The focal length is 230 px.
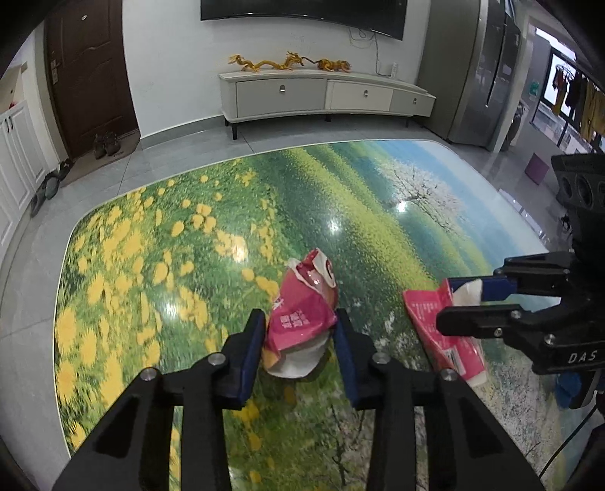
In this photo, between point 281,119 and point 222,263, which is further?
point 281,119

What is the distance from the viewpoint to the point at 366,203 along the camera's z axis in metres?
0.202

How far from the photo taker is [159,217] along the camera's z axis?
17.9 cm

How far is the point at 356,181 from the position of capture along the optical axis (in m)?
0.224

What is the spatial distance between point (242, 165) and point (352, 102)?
60.98 inches

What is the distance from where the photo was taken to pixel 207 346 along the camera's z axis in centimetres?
12.0

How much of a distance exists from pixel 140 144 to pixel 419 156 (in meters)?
1.807

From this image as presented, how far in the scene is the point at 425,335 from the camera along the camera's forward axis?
0.119 meters

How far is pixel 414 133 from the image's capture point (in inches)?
64.06

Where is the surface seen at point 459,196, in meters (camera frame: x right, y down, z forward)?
(0.198, -0.072, 0.232)

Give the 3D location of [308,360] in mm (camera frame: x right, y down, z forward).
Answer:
(4, 50, 103)

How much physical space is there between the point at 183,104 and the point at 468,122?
94.48 inches

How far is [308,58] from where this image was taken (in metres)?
1.175

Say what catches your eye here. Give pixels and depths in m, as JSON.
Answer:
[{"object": "low white TV cabinet", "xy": [321, 94], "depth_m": 1.226}, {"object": "crumpled pink wrapper", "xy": [302, 313], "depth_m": 0.108}, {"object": "flattened pink packet", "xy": [427, 313], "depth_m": 0.127}, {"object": "glossy tabletop", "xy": [340, 196], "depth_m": 0.205}]

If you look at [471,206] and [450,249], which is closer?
[450,249]

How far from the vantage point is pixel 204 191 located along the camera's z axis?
20.1 centimetres

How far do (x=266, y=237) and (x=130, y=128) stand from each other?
2170mm

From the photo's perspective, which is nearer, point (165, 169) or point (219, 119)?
point (165, 169)
